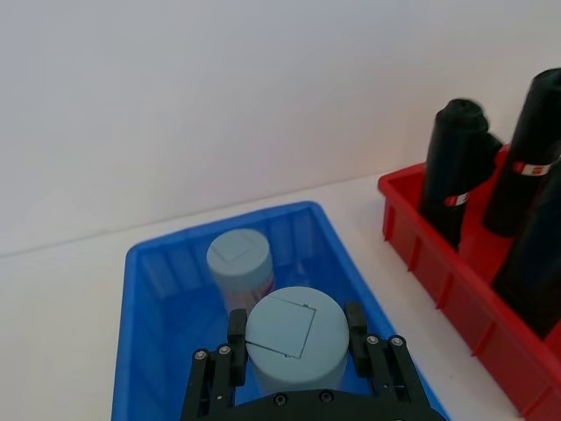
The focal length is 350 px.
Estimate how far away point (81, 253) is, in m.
0.388
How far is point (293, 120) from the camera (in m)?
0.392
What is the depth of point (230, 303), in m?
0.264
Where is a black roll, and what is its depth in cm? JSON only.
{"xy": [462, 149], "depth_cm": 24.8}
